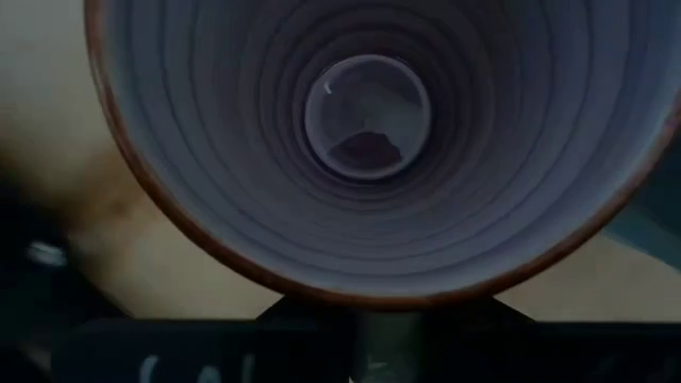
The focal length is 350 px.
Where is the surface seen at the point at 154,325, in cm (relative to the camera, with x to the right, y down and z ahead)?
(-1.9, 1.3, 3.5)

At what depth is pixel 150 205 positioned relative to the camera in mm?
167

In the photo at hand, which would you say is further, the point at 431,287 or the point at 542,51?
the point at 542,51

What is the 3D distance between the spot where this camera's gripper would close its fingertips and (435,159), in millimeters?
46

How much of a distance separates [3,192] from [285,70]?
0.148m

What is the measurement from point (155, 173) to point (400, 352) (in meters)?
0.062

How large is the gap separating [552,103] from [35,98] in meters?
0.210

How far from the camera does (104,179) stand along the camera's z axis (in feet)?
0.539

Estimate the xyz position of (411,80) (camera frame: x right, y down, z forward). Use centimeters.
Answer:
(2.8, -4.7, 14.2)

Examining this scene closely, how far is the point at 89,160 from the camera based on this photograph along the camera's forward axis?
163mm

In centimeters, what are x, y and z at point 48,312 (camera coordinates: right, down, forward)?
(-13.1, 5.2, 15.2)

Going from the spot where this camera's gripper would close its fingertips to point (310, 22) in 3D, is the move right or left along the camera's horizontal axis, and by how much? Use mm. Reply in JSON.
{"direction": "left", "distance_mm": 22}

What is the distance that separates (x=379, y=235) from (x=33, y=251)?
165 mm

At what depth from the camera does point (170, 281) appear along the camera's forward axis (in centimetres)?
16.8

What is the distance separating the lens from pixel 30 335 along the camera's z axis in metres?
0.148

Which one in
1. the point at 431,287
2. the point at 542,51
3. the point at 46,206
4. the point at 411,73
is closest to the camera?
the point at 431,287

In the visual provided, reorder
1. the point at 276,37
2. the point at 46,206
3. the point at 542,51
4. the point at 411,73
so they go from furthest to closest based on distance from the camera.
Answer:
the point at 46,206, the point at 411,73, the point at 276,37, the point at 542,51

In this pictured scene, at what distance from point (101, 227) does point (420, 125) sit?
0.158 metres

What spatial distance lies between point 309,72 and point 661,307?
21.8cm

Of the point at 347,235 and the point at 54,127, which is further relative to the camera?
the point at 54,127

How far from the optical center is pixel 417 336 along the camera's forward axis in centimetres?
7.3

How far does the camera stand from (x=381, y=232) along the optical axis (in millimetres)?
94

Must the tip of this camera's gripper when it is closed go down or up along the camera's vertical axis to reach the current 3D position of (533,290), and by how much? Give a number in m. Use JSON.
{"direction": "down", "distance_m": 0.031}

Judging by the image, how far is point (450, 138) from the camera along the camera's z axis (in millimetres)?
127

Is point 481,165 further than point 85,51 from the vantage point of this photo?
No

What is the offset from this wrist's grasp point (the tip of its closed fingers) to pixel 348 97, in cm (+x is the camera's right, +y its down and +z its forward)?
(-0.8, -6.0, 3.5)

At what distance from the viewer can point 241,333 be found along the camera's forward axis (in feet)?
0.113
